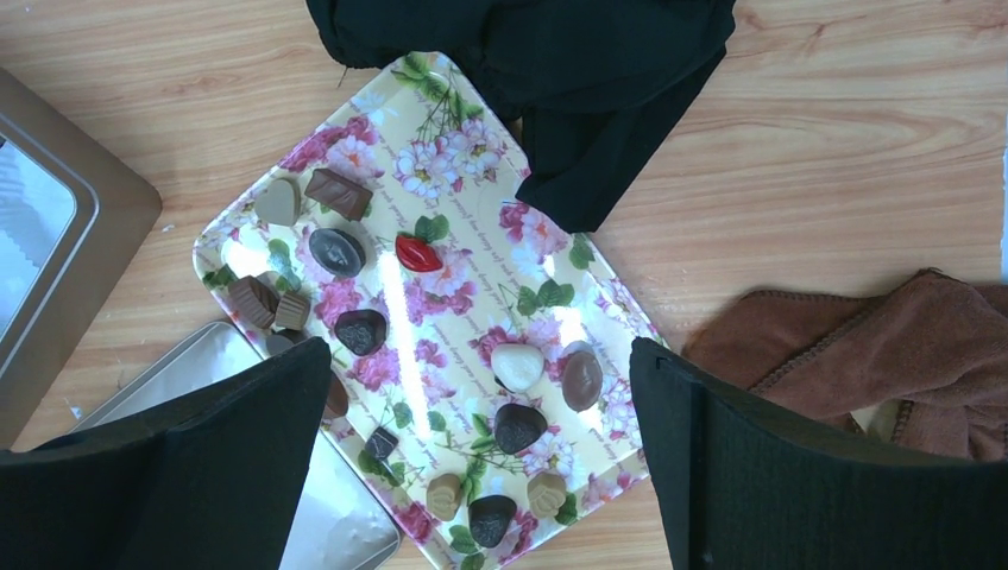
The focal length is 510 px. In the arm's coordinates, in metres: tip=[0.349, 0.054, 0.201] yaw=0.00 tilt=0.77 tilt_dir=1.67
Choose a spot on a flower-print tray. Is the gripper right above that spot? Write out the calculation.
Flower-print tray: at (527, 287)
Where the gripper would land: (516, 285)
Error right in the image ≈ 0.007 m
Error up in the image ≈ -0.001 m
Image right, in the arm's axes = (cos(yaw), sin(yaw)) = (cos(0.00), sin(0.00)) = (1.000, 0.000)
Image up, in the arm's axes = (-sin(yaw), cos(yaw)) = (0.000, 1.000)
Move = error right × image right + error up × image up = 0.007 × (1.000, 0.000) + (-0.001) × (0.000, 1.000) = (0.007, -0.001) m
Target = tip + move = (0.349, 0.054) + (0.007, -0.001) = (0.356, 0.053) m
Distance to move = √(0.007² + (-0.001)²) = 0.007 m
Lined up (within 0.02 m)? 0.007 < 0.02, so yes
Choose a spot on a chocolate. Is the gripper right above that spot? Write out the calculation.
Chocolate: at (334, 190)
Where the gripper would land: (516, 285)
Error right in the image ≈ -0.111 m
Error up in the image ≈ 0.059 m
Image right, in the arm's axes = (cos(yaw), sin(yaw)) = (cos(0.00), sin(0.00)) = (1.000, 0.000)
Image up, in the arm's axes = (-sin(yaw), cos(yaw)) = (0.000, 1.000)
Move = error right × image right + error up × image up = -0.111 × (1.000, 0.000) + 0.059 × (0.000, 1.000) = (-0.111, 0.059) m
Target = tip + move = (0.349, 0.054) + (-0.111, 0.059) = (0.238, 0.113) m
Distance to move = √((-0.111)² + 0.059²) = 0.126 m
Lined up (within 0.02 m)? 0.126 ≥ 0.02, so no
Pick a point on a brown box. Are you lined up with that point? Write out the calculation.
Brown box: at (117, 208)
Where the gripper would land: (516, 285)
Error right in the image ≈ -0.240 m
Error up in the image ≈ 0.047 m
Image right, in the arm's axes = (cos(yaw), sin(yaw)) = (cos(0.00), sin(0.00)) = (1.000, 0.000)
Image up, in the arm's axes = (-sin(yaw), cos(yaw)) = (0.000, 1.000)
Move = error right × image right + error up × image up = -0.240 × (1.000, 0.000) + 0.047 × (0.000, 1.000) = (-0.240, 0.047) m
Target = tip + move = (0.349, 0.054) + (-0.240, 0.047) = (0.109, 0.101) m
Distance to move = √((-0.240)² + 0.047²) = 0.245 m
Lined up (within 0.02 m)? 0.245 ≥ 0.02, so no
